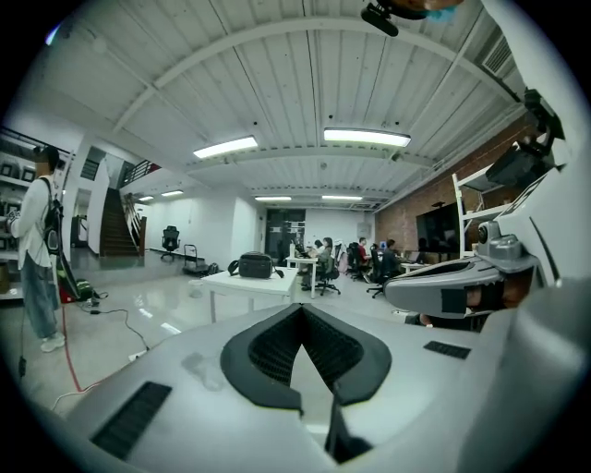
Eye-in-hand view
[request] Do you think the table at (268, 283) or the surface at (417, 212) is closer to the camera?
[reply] The table at (268, 283)
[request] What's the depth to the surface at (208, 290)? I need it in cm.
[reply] 81.3 cm
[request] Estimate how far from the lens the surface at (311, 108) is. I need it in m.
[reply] 1.496 m
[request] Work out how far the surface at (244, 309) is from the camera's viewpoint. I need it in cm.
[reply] 193.4 cm
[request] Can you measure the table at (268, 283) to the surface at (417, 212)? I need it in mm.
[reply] 3644 mm
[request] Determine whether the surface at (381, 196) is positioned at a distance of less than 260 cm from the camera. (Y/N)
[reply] N
